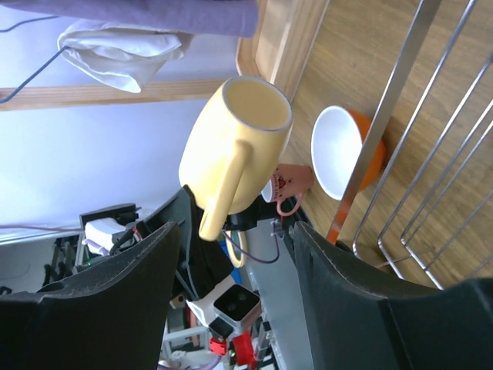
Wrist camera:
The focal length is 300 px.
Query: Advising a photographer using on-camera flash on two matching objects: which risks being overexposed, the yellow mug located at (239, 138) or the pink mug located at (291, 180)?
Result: The yellow mug.
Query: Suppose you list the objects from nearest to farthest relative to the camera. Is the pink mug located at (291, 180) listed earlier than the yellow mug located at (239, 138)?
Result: No.
